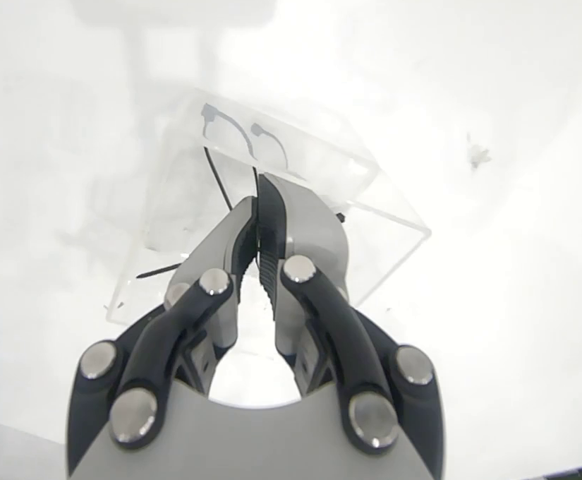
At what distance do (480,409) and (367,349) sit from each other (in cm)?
30.1

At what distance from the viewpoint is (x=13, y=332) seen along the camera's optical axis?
0.19m

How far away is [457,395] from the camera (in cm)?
29.3

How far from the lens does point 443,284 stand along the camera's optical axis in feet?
0.65

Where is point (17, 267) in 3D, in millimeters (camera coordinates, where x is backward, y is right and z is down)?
(-157, -147, 15)

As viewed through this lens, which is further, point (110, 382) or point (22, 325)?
point (22, 325)

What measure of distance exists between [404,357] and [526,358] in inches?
9.32

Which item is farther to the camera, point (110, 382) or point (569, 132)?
point (569, 132)

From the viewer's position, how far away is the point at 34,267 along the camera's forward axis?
0.519 ft

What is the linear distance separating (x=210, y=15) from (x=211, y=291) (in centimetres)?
8.8

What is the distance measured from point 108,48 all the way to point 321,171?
0.09 m

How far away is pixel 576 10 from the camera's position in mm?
106

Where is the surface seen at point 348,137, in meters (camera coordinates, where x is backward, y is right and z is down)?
(-0.129, 0.023, -0.043)

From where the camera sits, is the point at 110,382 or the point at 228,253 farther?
the point at 228,253

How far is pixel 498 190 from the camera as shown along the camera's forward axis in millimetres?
156

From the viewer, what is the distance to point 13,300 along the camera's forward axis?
173 millimetres

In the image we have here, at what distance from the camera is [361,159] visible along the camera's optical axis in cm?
13.7

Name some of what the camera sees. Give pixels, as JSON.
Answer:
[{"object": "clear block", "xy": [388, 214]}, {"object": "zip tie", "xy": [216, 176]}]
